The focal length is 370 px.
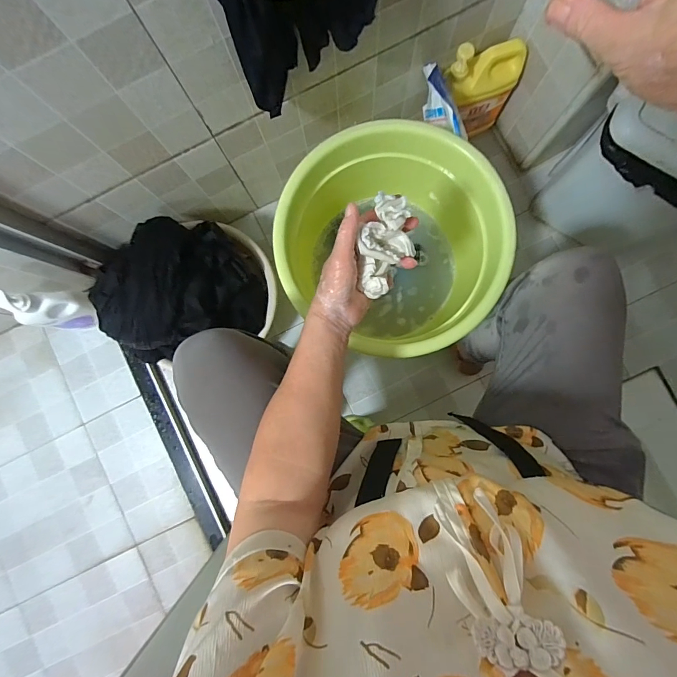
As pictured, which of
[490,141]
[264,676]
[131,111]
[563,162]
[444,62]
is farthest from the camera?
[490,141]

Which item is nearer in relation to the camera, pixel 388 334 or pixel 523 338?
pixel 523 338

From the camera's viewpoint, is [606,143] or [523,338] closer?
[523,338]

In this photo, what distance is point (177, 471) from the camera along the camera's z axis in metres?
0.847

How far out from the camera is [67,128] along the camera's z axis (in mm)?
495

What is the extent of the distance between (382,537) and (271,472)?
0.122 meters

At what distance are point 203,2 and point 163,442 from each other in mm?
794

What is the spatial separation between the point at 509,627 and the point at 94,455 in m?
0.939

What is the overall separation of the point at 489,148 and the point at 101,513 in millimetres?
1236

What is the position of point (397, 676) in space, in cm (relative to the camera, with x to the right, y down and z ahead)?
(3.1, 17.7, 19.6)

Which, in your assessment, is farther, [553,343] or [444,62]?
[444,62]

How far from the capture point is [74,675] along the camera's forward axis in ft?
2.814

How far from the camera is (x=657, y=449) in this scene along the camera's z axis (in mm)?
824

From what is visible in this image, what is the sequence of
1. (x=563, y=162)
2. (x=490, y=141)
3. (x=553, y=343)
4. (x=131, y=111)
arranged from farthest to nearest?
(x=490, y=141)
(x=563, y=162)
(x=131, y=111)
(x=553, y=343)

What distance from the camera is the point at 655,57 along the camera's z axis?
0.208 metres

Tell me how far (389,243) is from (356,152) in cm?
23.7

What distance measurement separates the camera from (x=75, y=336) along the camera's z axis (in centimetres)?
85.4

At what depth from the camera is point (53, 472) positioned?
86.7 centimetres

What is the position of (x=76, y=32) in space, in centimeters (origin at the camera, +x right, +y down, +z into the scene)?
(-27.5, -32.3, 39.4)

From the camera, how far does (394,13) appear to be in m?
0.564

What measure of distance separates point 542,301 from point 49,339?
39.04 inches

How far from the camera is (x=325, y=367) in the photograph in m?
0.398

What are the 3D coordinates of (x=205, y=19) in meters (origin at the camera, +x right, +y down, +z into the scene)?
(-0.159, -0.381, 0.446)
